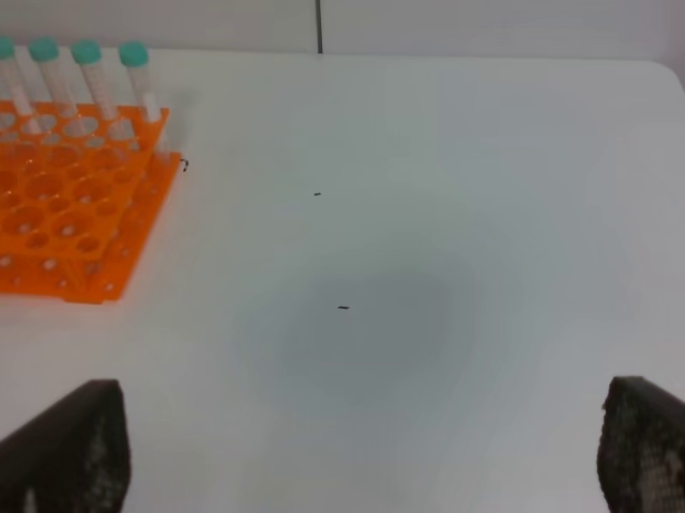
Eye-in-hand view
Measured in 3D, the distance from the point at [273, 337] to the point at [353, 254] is 9 cm.
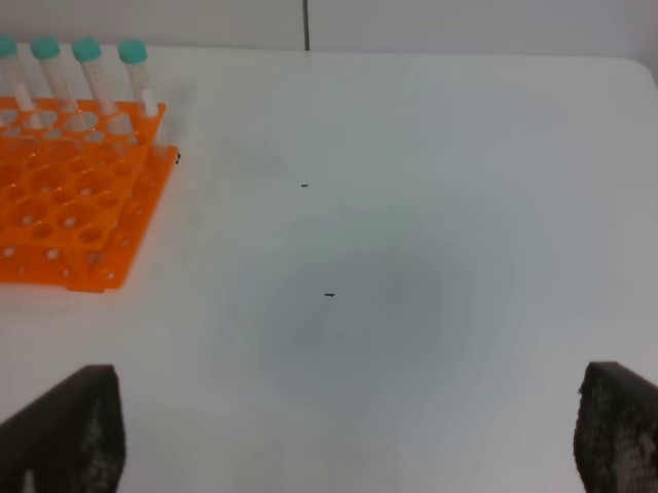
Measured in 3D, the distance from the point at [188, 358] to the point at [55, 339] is 10 cm.
